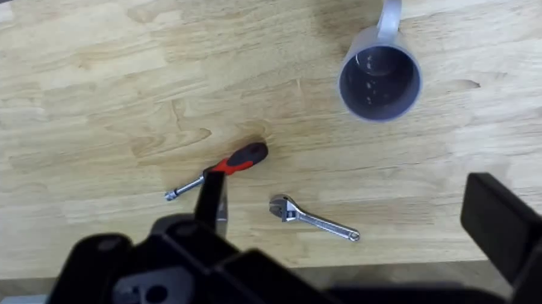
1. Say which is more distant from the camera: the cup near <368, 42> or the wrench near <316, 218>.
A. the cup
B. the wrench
B
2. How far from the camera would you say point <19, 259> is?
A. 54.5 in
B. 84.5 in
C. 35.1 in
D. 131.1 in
C
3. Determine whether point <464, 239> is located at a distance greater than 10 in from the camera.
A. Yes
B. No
A
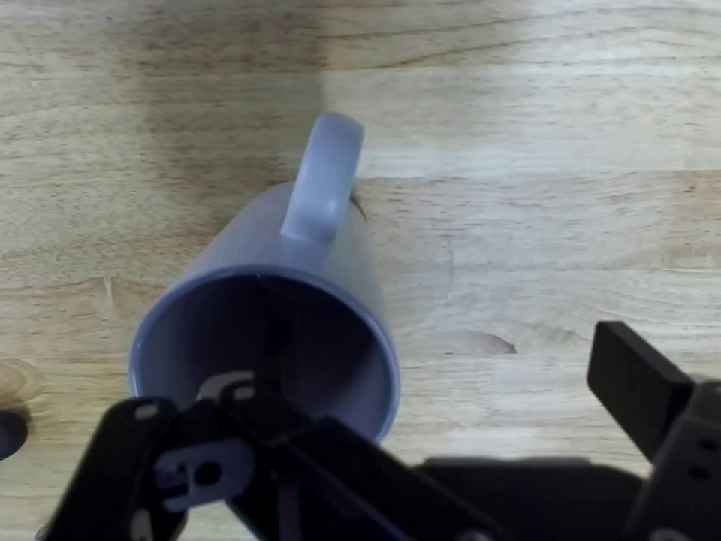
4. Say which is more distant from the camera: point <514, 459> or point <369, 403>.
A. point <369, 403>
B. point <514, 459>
B
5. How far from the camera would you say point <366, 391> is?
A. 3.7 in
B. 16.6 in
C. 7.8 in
C
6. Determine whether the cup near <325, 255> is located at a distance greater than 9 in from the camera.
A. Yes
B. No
B
